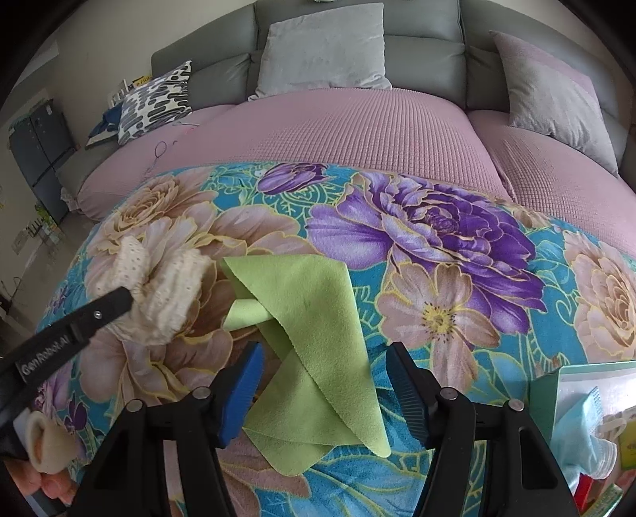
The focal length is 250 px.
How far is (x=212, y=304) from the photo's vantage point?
0.166 m

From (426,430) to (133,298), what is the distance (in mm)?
185

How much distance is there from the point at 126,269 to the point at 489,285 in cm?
26.0

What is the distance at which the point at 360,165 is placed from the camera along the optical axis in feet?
0.855

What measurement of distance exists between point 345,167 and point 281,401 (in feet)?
0.794

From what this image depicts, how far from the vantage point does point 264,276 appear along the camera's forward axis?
124 millimetres

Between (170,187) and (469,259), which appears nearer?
(469,259)

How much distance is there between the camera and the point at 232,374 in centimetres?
8.6

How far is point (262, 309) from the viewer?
0.405 feet

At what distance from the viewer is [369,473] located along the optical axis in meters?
0.096

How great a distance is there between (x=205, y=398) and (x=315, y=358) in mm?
55

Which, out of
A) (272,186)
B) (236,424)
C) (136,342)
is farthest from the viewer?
(272,186)

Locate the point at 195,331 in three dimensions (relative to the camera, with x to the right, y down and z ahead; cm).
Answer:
(-9.0, 3.6, 15.5)

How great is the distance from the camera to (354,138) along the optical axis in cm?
29.8

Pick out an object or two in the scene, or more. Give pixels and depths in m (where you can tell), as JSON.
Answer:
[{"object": "pink waffle cover", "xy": [357, 131], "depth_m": 0.309}, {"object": "floral blanket", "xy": [437, 247], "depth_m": 0.171}, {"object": "pale green box", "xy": [588, 421]}, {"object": "lime-green cloth", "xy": [313, 350], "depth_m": 0.112}]

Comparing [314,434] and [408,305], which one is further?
[408,305]

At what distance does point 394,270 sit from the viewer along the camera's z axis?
0.538ft

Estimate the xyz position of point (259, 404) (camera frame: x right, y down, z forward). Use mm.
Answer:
(-34, 67, 118)
